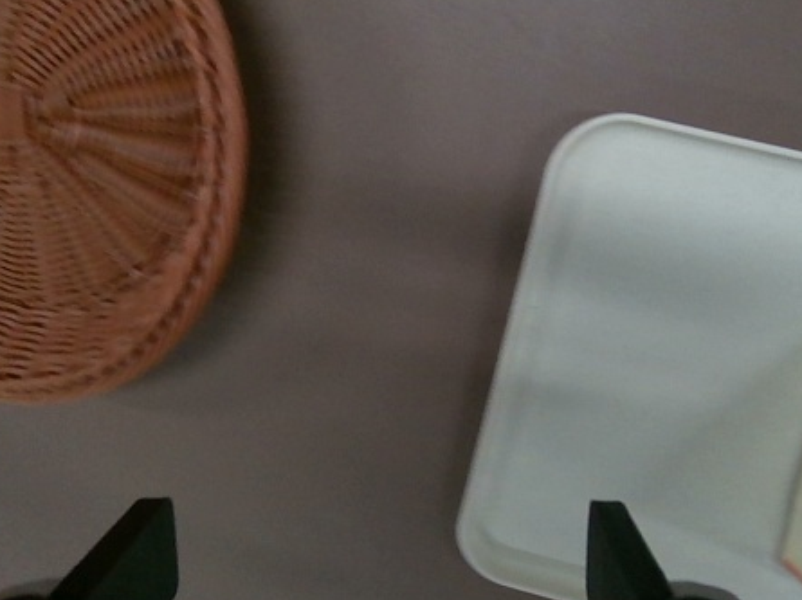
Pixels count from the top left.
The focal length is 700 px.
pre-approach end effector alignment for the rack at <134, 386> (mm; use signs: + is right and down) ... not in this picture
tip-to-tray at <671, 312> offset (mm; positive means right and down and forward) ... 128, -8, 184
